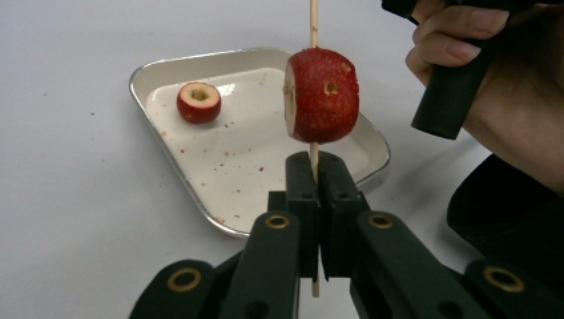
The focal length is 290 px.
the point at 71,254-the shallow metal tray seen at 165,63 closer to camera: the point at 71,254
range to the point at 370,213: 7 cm
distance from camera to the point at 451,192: 23 cm
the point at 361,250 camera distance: 7 cm
